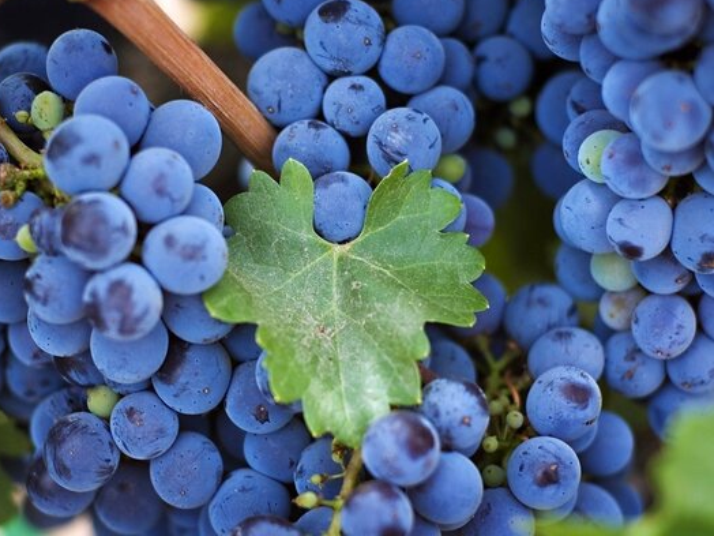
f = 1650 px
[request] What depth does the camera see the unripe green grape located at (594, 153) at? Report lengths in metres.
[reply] about 0.299 m
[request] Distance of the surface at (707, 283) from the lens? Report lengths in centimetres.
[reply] about 30.7 cm
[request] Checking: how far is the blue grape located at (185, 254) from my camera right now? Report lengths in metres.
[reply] about 0.277 m
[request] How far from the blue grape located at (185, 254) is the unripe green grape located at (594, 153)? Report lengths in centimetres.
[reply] about 7.8 cm
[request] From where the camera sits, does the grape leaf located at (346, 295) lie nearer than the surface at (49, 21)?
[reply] yes
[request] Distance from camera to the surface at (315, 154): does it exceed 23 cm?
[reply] yes
